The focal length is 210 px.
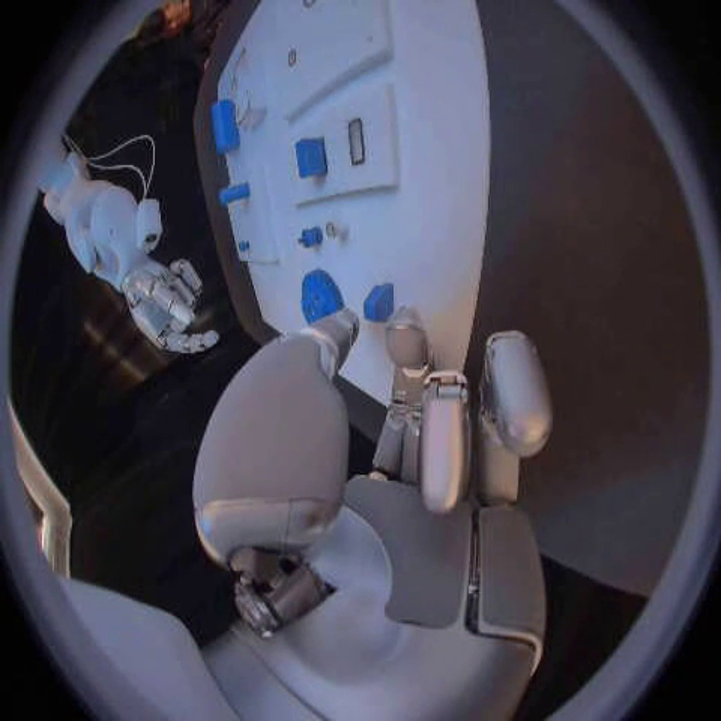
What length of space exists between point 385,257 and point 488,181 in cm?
8.0

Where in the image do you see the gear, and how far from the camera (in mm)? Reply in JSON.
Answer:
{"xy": [320, 293], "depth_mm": 184}

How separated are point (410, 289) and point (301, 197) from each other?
11.9cm

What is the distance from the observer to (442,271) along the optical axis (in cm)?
11.4

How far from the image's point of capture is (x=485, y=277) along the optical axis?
0.322ft

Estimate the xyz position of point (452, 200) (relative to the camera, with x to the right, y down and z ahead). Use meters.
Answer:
(0.048, -0.069, 0.090)

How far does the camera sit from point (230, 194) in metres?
0.180

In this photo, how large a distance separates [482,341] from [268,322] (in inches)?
14.82

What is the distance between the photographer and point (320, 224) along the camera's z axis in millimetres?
163

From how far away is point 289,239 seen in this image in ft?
0.667

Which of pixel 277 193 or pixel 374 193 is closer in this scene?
pixel 374 193

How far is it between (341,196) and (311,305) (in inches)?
3.56

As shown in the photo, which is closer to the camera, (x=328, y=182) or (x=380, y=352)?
(x=328, y=182)

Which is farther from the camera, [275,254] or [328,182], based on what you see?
[275,254]

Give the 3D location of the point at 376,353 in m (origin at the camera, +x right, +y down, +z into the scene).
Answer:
(0.012, -0.005, 0.192)

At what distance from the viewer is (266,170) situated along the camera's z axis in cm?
17.2

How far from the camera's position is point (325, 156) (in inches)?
4.60

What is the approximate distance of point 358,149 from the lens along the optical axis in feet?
0.333

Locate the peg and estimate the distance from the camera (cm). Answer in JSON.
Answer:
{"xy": [377, 301], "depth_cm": 13.3}
